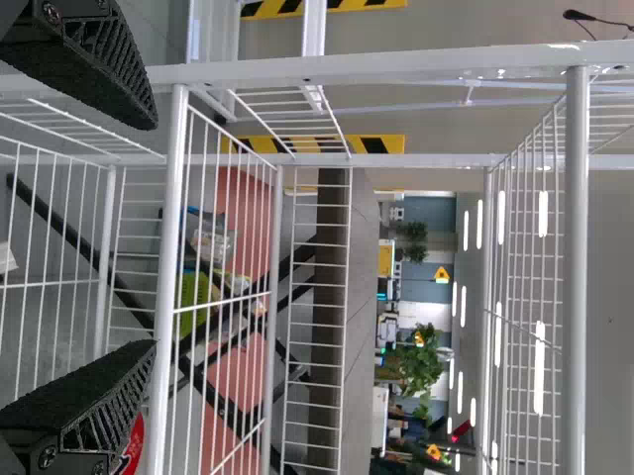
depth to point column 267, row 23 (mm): 1706
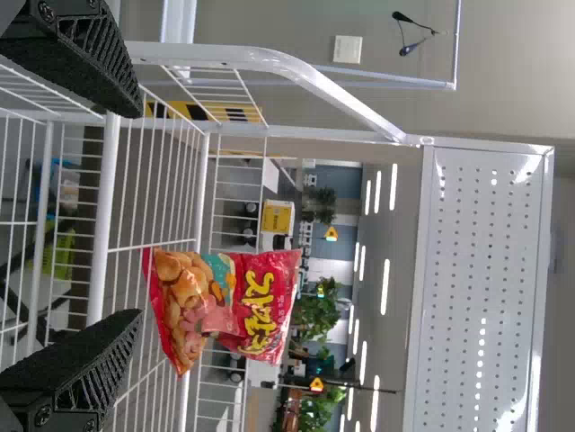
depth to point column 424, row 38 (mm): 1526
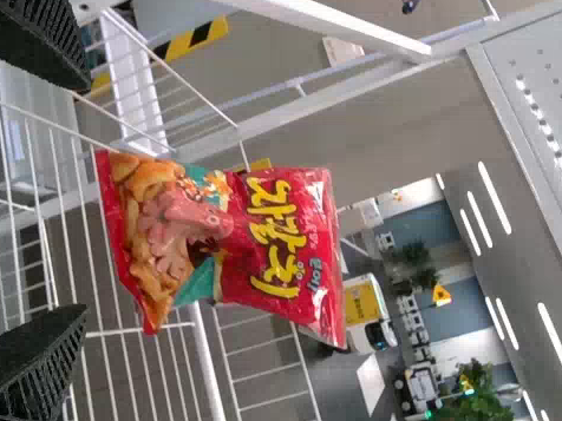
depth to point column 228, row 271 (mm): 391
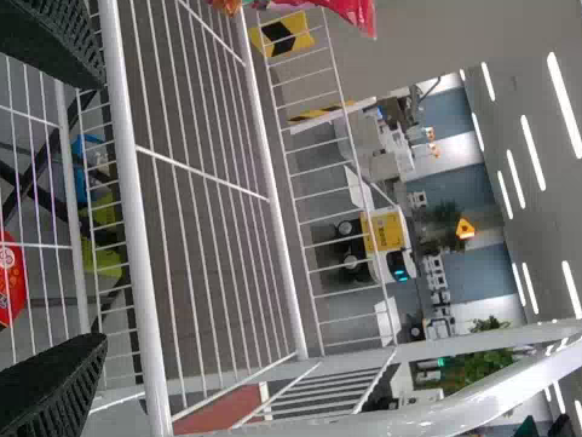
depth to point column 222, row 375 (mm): 529
